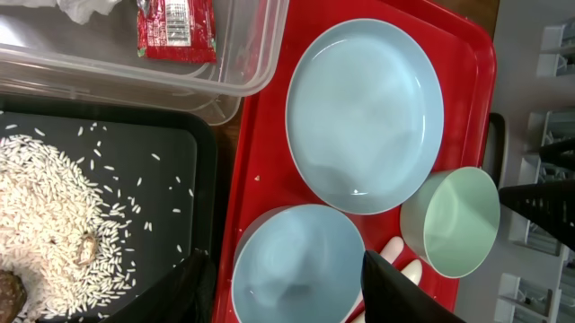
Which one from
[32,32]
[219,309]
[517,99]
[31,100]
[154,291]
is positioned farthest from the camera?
[517,99]

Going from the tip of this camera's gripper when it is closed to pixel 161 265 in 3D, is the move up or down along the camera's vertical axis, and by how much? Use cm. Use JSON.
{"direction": "down", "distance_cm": 4.9}

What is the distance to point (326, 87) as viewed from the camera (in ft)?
0.914

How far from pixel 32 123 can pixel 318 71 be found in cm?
22.4

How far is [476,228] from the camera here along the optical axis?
1.121 ft

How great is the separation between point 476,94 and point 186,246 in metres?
0.374

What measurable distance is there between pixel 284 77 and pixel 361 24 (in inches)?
3.49

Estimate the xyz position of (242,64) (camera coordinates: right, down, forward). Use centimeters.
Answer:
(-3.7, -8.1, 23.8)

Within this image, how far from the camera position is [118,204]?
218 millimetres

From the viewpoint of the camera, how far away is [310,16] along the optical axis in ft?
0.877

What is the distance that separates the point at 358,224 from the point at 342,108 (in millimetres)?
122

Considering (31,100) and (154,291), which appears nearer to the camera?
(154,291)

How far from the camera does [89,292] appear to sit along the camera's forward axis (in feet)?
0.706

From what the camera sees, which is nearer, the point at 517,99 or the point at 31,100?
the point at 31,100

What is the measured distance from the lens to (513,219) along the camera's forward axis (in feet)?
1.079

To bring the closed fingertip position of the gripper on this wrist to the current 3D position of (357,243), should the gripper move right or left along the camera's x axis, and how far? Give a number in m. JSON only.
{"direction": "right", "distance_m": 0.065}

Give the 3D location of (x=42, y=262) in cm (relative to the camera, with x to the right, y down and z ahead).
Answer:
(-16.9, 6.9, 19.8)

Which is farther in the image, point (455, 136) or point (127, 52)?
point (455, 136)

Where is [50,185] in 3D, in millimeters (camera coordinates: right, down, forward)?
(-164, 16, 200)

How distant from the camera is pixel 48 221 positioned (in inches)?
7.82

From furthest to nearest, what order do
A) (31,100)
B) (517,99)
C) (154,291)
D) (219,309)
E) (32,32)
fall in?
(517,99) → (219,309) → (32,32) → (31,100) → (154,291)

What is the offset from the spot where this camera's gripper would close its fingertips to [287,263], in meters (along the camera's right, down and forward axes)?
(0.001, 0.062, 0.181)

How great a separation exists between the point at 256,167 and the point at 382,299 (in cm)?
19.4

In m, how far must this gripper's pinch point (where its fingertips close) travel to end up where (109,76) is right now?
0.109

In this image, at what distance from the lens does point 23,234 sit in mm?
193

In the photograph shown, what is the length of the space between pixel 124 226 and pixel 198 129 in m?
0.094

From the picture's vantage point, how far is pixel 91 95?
0.206 metres
